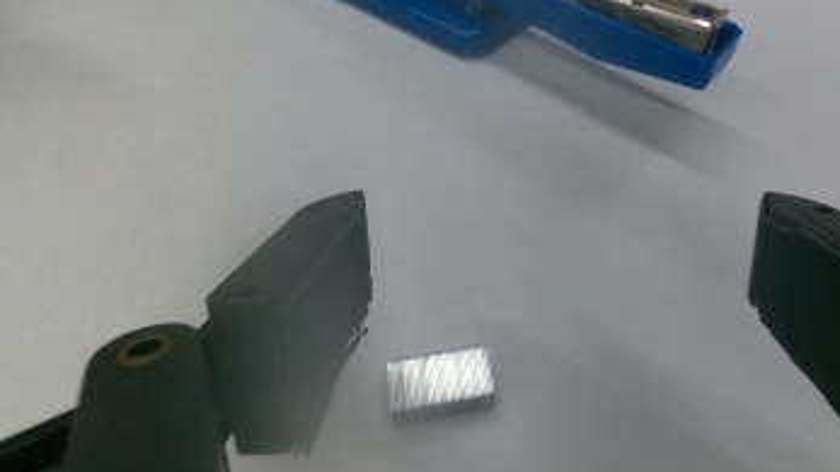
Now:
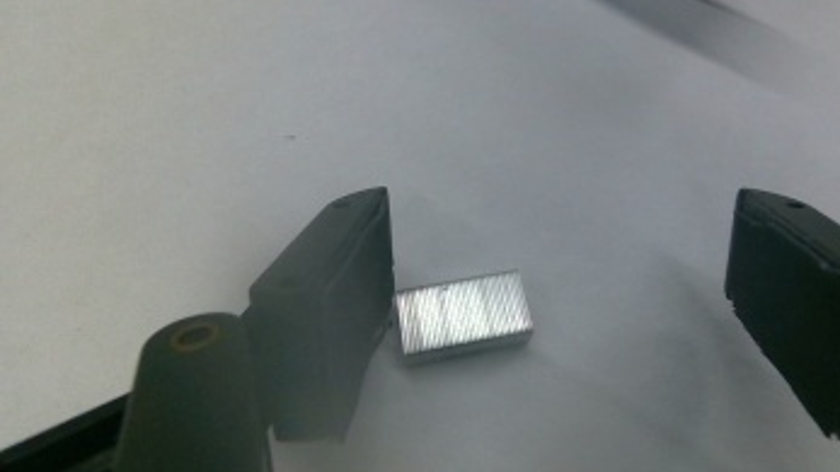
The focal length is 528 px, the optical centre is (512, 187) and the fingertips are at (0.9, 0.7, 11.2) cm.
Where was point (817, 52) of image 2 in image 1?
[768, 147]
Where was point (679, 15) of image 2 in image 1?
[645, 119]
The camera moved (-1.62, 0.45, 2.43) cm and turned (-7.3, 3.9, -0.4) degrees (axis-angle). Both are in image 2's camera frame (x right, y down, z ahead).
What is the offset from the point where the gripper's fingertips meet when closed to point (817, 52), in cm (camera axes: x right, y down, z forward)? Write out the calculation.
In image 1: (768, 147)
Lens distortion: small
Corrected for the turn = (768, 147) rotated by (7.3, -3.9, 0.4) degrees = (729, 82)
Shift in x = 729 - 817 = -88 px
Pixels from centre = 729 - 512 = 217 px
Depth = (focal length × move right - pixels from centre × move ahead) / shift = (528 × (-1.62) - 217 × 2.43) / (-88) = (-855.36 - 527.31) / (-88) = -1382.67 / (-88) = 15.7 cm
Right of the camera = (x - centre x) × depth / focal length = (817 - 512) × 15.7 / 528 = 9.1 cm
Down from the camera = (y - centre y) × depth / focal length = (52 - 187) × 15.7 / 528 = -4.0 cm
From the fingertips = (right, down, depth) - fingertips = (9.1, -4.0, 15.7) - (0.9, 0.7, 11.2) = (8.2, -4.7, 4.5) cm
Would the fingertips close on that exact spot? no
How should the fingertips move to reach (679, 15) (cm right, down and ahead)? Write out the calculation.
In image 1: (645, 119)
Lens distortion: small
Corrected for the turn = (645, 119) rotated by (7.3, -3.9, 0.4) degrees = (611, 51)
Shift in x = 611 - 679 = -68 px
Pixels from centre = 611 - 512 = 99 px
Depth = (focal length × move right - pixels from centre × move ahead) / shift = (528 × (-1.62) - 99 × 2.43) / (-68) = (-855.36 - 240.57) / (-68) = -1095.93 / (-68) = 16.1 cm
Right of the camera = (x - centre x) × depth / focal length = (679 - 512) × 16.1 / 528 = 5.1 cm
Down from the camera = (y - centre y) × depth / focal length = (15 - 187) × 16.1 / 528 = -5.2 cm
From the fingertips = (right, down, depth) - fingertips = (5.1, -5.2, 16.1) - (0.9, 0.7, 11.2) = (4.2, -5.9, 4.9) cm
Would the fingertips close on that exact spot? no
